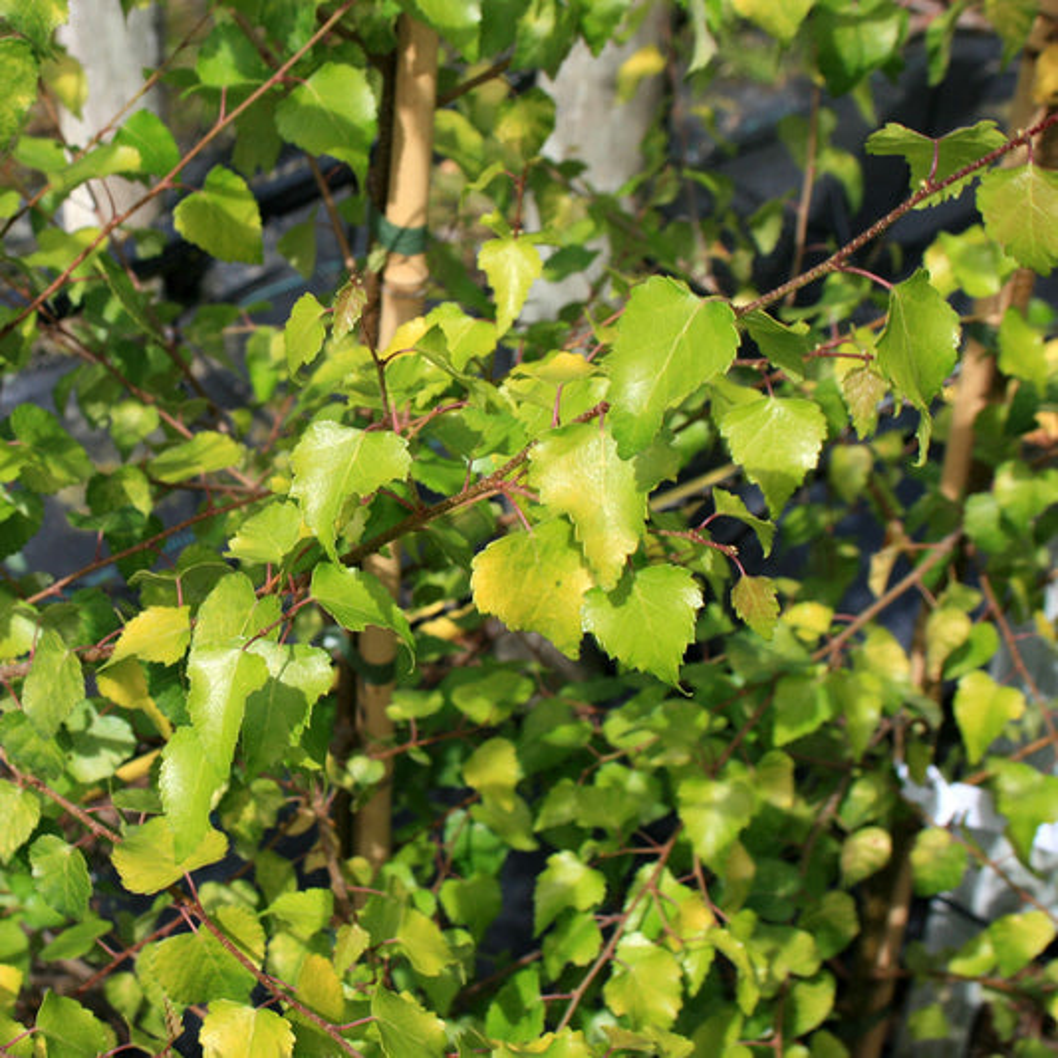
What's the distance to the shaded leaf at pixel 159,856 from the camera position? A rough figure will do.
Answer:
60 centimetres.
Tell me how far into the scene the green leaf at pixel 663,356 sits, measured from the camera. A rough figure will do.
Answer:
51 centimetres.
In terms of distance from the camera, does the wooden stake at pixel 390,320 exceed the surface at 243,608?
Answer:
Yes.
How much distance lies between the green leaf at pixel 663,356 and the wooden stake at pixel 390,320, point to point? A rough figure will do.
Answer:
27 centimetres.
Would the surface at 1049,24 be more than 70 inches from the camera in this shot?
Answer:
No.
